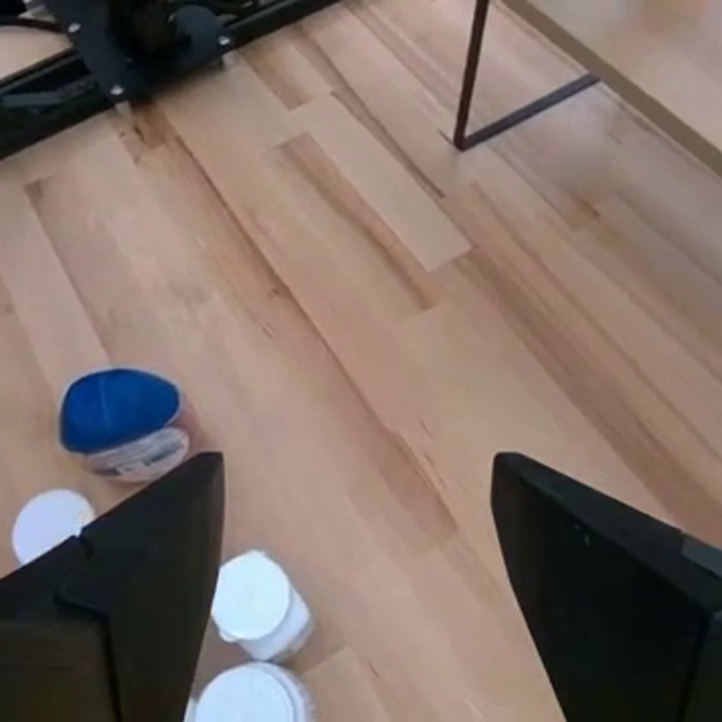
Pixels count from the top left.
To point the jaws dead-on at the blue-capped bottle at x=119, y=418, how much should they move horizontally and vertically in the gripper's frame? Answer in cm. 11.0 cm to the left and 9.3 cm down
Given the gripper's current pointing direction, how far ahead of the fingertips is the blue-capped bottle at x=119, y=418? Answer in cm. 22.2 cm
